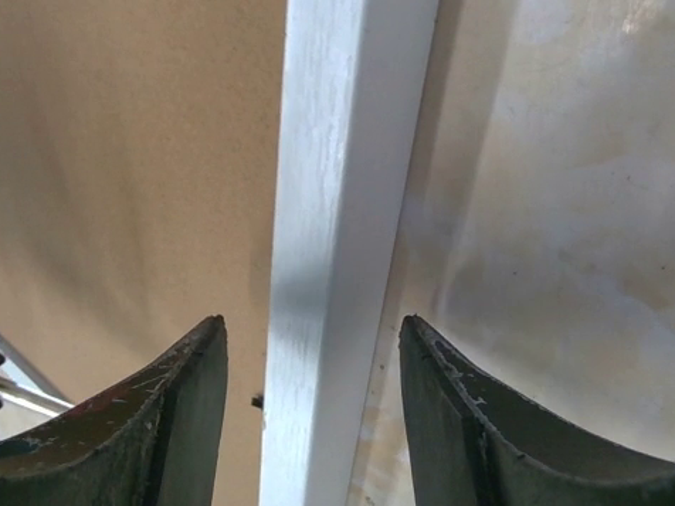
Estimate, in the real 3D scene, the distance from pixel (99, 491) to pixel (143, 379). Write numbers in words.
Four centimetres.

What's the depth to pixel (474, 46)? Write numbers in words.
Twelve centimetres.

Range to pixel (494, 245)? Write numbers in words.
Fourteen centimetres.

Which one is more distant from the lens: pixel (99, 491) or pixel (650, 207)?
Pixel (650, 207).

